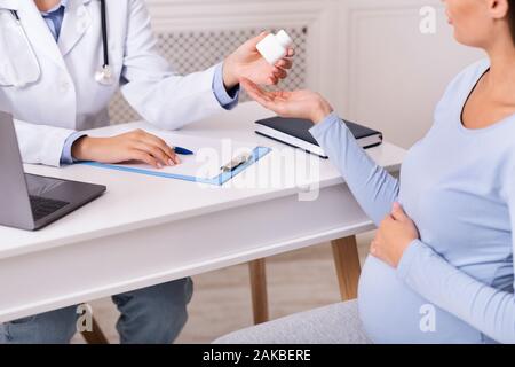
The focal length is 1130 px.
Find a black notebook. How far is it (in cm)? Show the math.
Pixel: (304, 137)
Edge pixels: (255, 130), (381, 139)
Span in pixels = √((381 - 255)² + (139 - 130)²) = 126 px
Physical span ≈ 23.4 cm
Distance = focal length · physical span / span in pixels = 1130 · 23.4 / 126 = 209.9 cm
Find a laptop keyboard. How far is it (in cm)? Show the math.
Pixel: (45, 207)
Edge pixels: (31, 207), (69, 203)
Span in pixels = √((69 - 31)² + (207 - 203)²) = 38 px
Physical span ≈ 6.0 cm
Distance = focal length · physical span / span in pixels = 1130 · 6.0 / 38 = 178.4 cm
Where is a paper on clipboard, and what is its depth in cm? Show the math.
Pixel: (197, 161)
Edge pixels: (87, 163), (266, 151)
Span in pixels = √((266 - 87)² + (163 - 151)²) = 179 px
Physical span ≈ 32.1 cm
Distance = focal length · physical span / span in pixels = 1130 · 32.1 / 179 = 202.6 cm
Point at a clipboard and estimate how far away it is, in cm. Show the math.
Pixel: (190, 173)
Edge pixels: (85, 164), (270, 150)
Span in pixels = √((270 - 85)² + (164 - 150)²) = 186 px
Physical span ≈ 33.3 cm
Distance = focal length · physical span / span in pixels = 1130 · 33.3 / 186 = 202.3 cm
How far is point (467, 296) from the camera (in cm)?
162.8
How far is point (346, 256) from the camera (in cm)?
213.1
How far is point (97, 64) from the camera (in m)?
2.270
